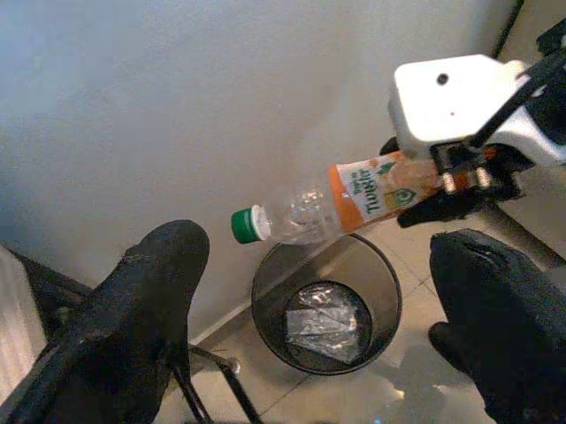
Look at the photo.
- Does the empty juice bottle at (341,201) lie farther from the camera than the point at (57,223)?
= no
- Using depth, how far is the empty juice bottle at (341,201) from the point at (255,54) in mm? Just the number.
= 184
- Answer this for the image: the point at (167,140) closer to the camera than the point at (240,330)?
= yes
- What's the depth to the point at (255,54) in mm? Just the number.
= 346
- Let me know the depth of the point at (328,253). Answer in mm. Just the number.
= 827
